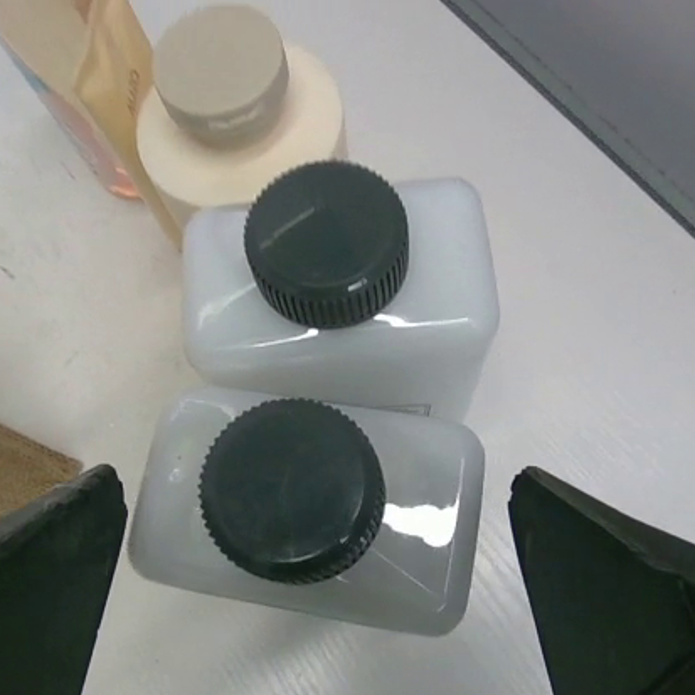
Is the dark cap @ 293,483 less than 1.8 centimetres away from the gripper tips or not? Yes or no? No.
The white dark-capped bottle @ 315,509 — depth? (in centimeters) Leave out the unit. 11.5
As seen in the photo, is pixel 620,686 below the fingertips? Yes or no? Yes.
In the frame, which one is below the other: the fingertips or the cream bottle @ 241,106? The fingertips.
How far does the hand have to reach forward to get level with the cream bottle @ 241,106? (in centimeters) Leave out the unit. 10.0
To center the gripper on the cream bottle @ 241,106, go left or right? left
